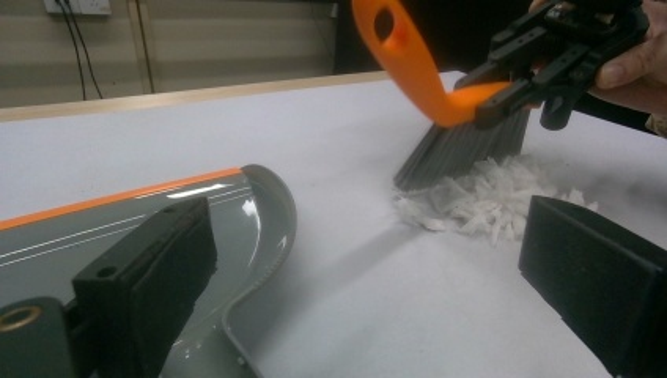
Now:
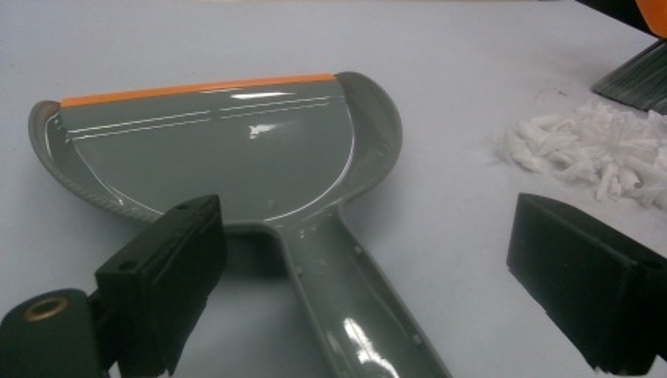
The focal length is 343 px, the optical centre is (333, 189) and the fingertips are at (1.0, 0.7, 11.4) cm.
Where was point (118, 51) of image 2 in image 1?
[9, 174]
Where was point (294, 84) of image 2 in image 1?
[207, 181]
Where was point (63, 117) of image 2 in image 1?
out of view
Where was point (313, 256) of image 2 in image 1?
[196, 375]
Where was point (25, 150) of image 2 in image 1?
out of view
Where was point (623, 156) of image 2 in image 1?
[514, 204]
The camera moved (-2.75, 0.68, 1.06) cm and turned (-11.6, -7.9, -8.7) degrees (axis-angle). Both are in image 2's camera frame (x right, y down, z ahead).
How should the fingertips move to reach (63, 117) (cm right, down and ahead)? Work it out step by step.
Match in image 1: out of view, so can't triangulate
Depth ≈ 18.5 cm
Right of the camera ≈ -14.8 cm
Down from the camera ≈ -3.9 cm
From the fingertips = (right, down, depth) − fingertips = (-14.8, -3.9, 18.5) − (1.0, 0.7, 11.4) = (-15.8, -4.6, 7.1) cm
Would the fingertips close on that exact spot? no
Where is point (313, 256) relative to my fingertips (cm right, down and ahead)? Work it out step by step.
Match in image 1: (196, 375)
Lens distortion: small
Corrected for the turn = (196, 375) rotated by (11.6, 7.9, 8.7) degrees = (238, 271)
Shift in x = 238 − 313 = -75 px
Pixels from centre = 238 − 333 = -95 px
Depth = (focal length × move right − pixels from centre × move ahead) ÷ shift = (343 × (-2.75) − (-95) × 1.06) ÷ (-75) = (-943.25 − (-100.7)) ÷ (-75) = -842.55 ÷ (-75) = 11.2 cm
Right of the camera = (x − centre x) × depth ÷ focal length = (313 − 333) × 11.2 ÷ 343 = -0.7 cm
Down from the camera = (y − centre y) × depth ÷ focal length = (256 − 189) × 11.2 ÷ 343 = 2.2 cm
From the fingertips = (right, down, depth) − fingertips = (-0.7, 2.2, 11.2) − (1.0, 0.7, 11.4) = (-1.7, 1.5, -0.2) cm
Would the fingertips close on that exact spot? maybe
